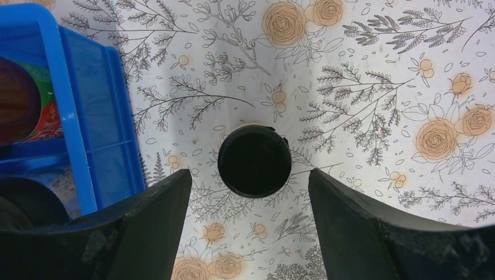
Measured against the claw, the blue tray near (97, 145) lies left.
